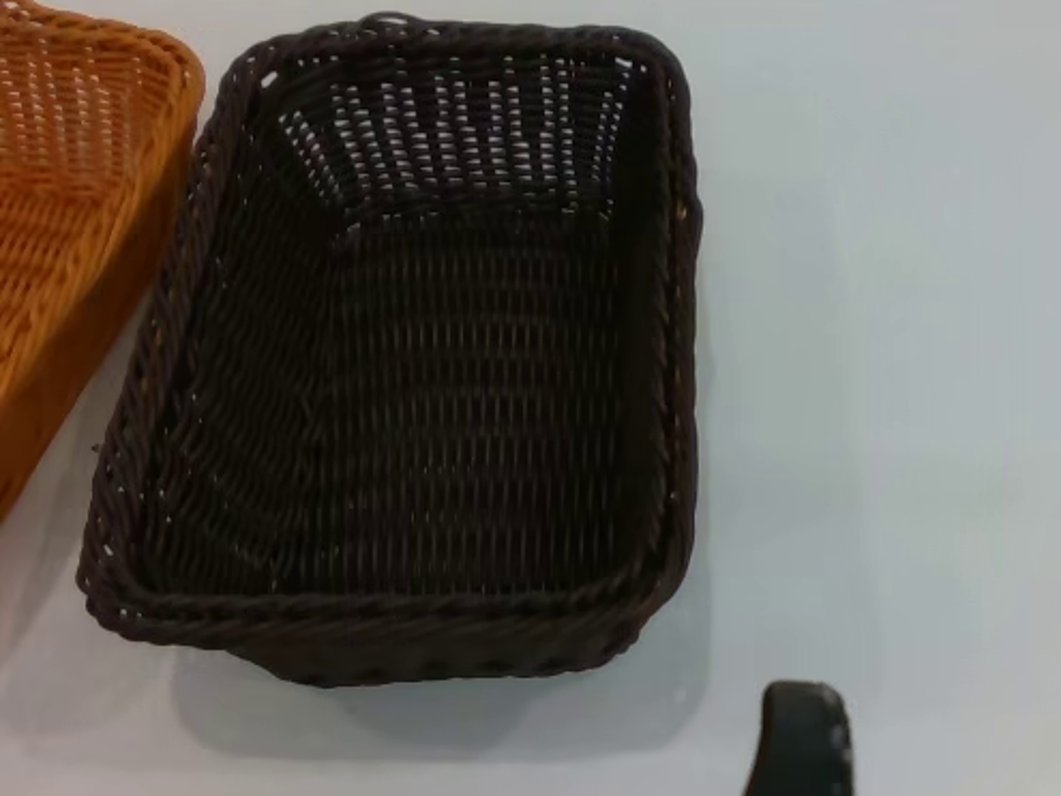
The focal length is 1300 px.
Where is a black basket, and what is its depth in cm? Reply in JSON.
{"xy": [386, 618], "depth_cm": 41.7}
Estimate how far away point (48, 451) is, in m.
0.544
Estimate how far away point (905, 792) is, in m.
0.477
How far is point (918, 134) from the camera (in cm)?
66.4
